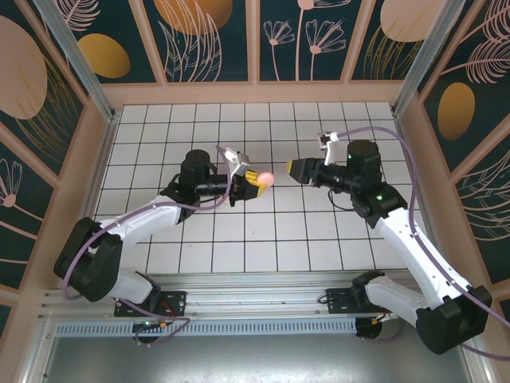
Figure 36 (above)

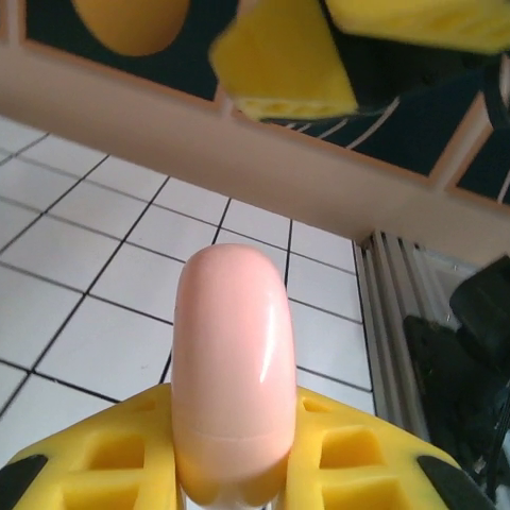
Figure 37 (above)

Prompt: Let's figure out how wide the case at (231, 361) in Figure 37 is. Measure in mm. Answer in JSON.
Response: {"result_mm": 19}

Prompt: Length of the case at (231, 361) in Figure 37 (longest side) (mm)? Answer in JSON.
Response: {"result_mm": 38}

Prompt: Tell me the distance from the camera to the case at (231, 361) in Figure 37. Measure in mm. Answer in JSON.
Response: {"result_mm": 62}

